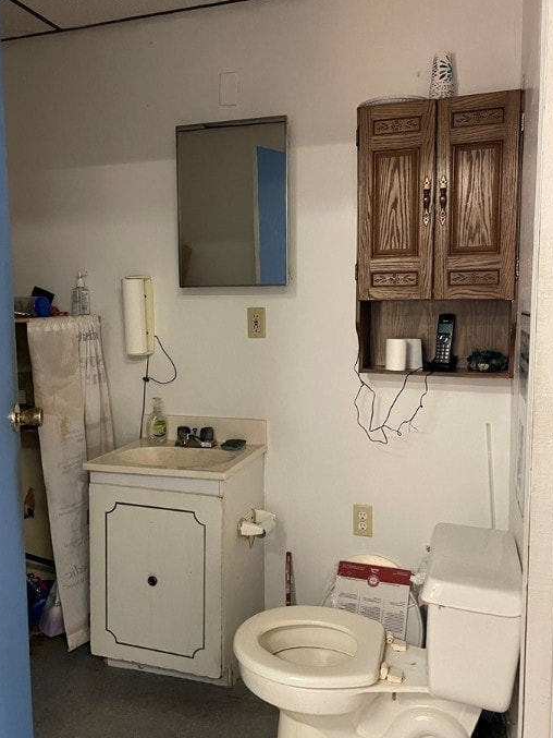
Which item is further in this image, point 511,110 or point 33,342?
point 33,342

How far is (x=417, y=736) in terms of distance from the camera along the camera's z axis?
1.76m

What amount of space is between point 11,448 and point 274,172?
140 cm

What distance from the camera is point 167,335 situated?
2.64 metres

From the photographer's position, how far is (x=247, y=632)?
6.16 feet

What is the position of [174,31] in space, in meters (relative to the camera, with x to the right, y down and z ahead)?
(-0.39, -1.30, 2.49)

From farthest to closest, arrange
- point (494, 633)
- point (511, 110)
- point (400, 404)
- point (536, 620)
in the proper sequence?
1. point (400, 404)
2. point (511, 110)
3. point (494, 633)
4. point (536, 620)

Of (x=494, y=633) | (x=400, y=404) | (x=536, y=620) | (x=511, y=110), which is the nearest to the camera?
(x=536, y=620)

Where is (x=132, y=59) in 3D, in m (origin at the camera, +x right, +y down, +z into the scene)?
(-0.57, -1.22, 2.56)

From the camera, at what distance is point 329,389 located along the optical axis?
2.41m

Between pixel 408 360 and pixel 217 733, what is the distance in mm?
1347

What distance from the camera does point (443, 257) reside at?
2074mm

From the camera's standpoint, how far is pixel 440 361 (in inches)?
87.0

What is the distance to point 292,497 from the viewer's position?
2.50 meters

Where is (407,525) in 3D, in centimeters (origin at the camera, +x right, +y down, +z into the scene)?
(47, 56, 237)

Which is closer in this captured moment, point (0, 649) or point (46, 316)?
point (0, 649)

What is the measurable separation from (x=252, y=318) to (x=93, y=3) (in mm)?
1284

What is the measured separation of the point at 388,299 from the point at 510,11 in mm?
992

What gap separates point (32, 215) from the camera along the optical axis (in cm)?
280

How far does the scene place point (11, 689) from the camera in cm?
149

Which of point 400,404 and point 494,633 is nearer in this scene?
point 494,633

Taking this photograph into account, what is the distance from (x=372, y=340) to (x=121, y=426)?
3.74 ft

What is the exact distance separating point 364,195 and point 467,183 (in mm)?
325
